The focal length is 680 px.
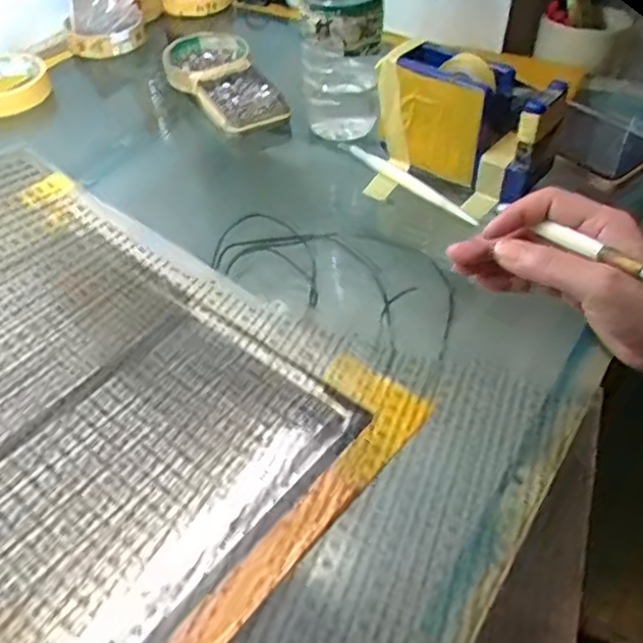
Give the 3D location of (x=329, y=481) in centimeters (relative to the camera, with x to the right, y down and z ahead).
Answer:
(0.4, 8.0, 33.8)

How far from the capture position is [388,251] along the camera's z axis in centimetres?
68.9

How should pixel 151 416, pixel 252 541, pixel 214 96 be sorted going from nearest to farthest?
pixel 252 541
pixel 151 416
pixel 214 96

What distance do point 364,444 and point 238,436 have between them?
0.219ft

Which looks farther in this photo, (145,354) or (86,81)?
(86,81)

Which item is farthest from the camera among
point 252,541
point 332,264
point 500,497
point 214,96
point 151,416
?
point 332,264

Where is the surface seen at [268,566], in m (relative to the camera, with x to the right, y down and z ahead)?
(-0.023, 0.108, 0.299)

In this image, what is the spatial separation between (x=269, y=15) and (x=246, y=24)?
4.5 cm

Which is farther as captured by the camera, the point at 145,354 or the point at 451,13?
the point at 451,13

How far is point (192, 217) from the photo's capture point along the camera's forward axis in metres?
1.02

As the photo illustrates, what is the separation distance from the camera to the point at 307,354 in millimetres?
408

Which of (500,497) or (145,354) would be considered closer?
(500,497)

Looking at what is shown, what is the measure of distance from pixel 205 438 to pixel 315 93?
1.093 ft

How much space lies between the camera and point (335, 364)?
1.298 feet

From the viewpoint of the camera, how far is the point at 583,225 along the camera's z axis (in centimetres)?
37.2

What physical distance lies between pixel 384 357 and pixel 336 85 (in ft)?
0.85

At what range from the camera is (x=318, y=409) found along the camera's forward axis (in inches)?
14.72

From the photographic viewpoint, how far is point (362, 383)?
390 mm

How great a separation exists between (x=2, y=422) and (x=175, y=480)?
0.360ft

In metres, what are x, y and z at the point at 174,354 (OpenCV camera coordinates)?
(-0.087, 0.019, 0.400)

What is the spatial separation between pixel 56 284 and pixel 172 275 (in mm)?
84

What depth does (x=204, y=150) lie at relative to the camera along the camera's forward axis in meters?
0.89

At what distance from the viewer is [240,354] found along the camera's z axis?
1.326 ft
